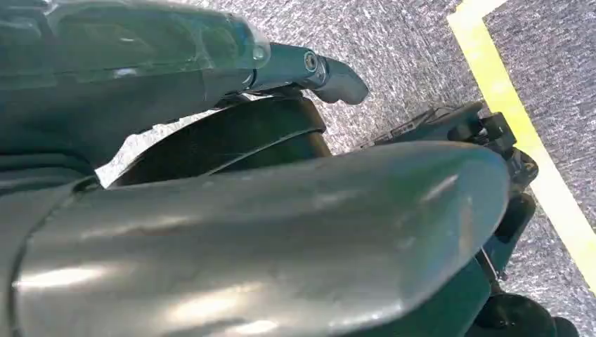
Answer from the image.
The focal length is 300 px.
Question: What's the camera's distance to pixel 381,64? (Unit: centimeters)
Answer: 56.7 centimeters

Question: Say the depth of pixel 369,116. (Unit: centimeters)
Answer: 59.9 centimeters

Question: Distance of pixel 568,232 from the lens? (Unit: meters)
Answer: 0.491 meters

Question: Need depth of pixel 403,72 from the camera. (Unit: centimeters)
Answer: 55.4 centimeters

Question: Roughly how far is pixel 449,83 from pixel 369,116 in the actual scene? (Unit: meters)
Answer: 0.152 meters

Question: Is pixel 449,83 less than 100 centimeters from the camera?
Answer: Yep

